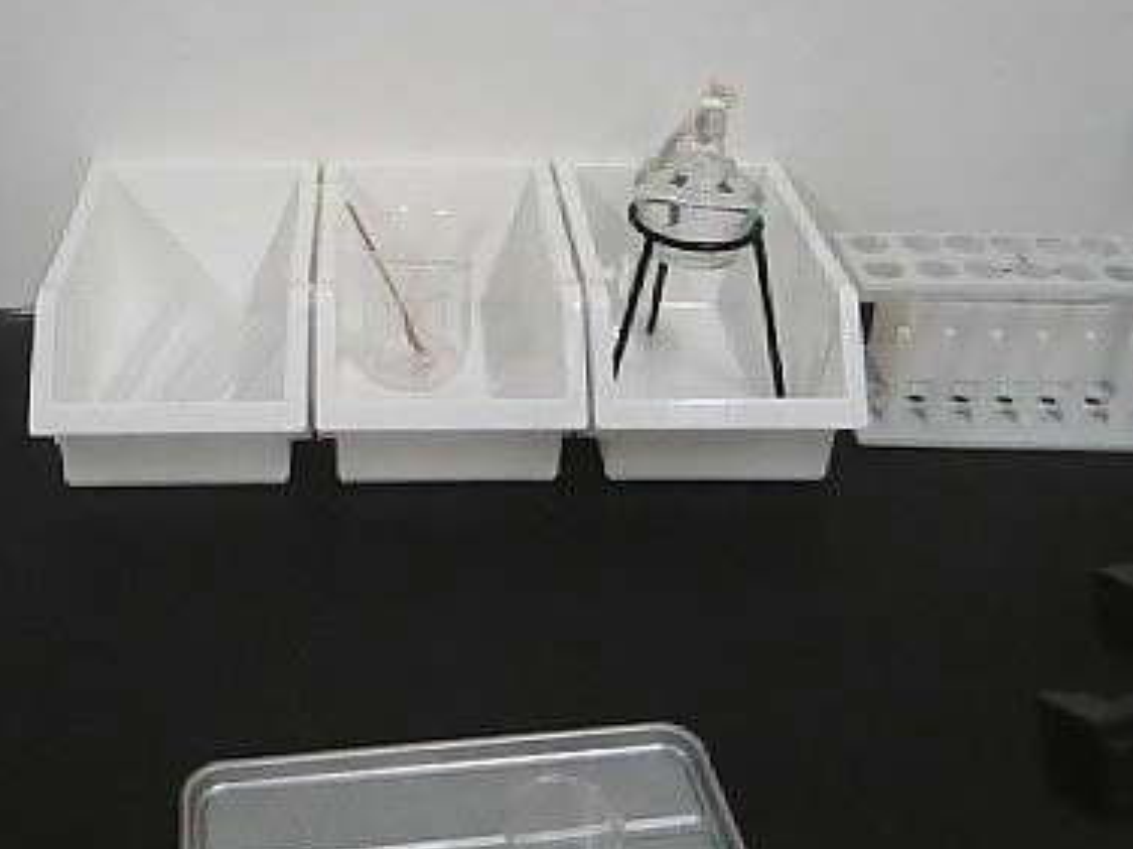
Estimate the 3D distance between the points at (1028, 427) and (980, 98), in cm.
22.8
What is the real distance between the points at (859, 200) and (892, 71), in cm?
9.6
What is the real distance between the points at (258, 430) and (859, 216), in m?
0.465
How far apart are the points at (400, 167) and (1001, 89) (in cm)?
41.0
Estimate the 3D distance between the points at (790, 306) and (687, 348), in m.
0.096
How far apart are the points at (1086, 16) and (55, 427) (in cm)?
71.3
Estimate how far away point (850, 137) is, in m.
1.011
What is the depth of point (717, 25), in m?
0.978
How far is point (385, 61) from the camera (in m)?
0.990
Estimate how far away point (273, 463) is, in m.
0.859
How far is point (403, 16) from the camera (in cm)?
98.0
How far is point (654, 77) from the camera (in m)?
0.994
